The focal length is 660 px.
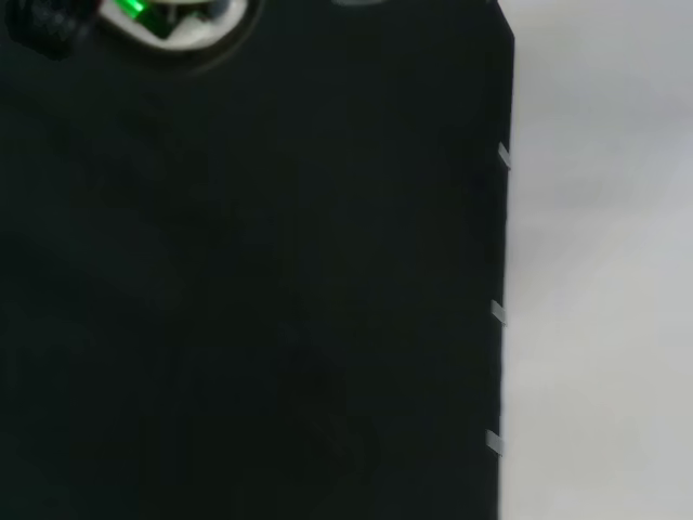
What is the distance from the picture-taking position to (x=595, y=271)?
0.845 m

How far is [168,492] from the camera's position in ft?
1.265

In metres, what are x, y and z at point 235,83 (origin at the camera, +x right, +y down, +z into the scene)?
(-0.084, -0.131, 0.489)

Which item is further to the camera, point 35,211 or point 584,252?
point 584,252

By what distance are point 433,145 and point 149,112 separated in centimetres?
42.6

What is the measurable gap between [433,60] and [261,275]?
44.9 centimetres

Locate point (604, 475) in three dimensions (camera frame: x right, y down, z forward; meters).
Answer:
(0.275, 0.231, 0.721)

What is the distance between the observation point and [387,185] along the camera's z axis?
665 millimetres

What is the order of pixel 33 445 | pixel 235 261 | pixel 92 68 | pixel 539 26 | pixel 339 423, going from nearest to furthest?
1. pixel 33 445
2. pixel 92 68
3. pixel 235 261
4. pixel 339 423
5. pixel 539 26

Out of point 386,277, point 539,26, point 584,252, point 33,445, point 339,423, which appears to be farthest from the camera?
point 539,26

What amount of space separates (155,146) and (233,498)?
22.9 cm

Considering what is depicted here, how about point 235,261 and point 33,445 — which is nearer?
point 33,445

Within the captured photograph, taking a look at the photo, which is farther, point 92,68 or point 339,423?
point 339,423

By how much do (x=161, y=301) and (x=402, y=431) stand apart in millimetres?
298

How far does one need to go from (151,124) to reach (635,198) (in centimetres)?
66.9

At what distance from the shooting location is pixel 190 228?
0.430 meters

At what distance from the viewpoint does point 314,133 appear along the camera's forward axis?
568 millimetres

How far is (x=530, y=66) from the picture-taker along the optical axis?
42.47 inches

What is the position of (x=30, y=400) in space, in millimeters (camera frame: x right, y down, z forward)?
(-155, 68, 326)

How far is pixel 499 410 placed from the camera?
815 millimetres

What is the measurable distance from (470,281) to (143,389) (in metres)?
0.502

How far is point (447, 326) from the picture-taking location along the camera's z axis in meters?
0.732

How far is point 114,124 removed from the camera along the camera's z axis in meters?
0.391
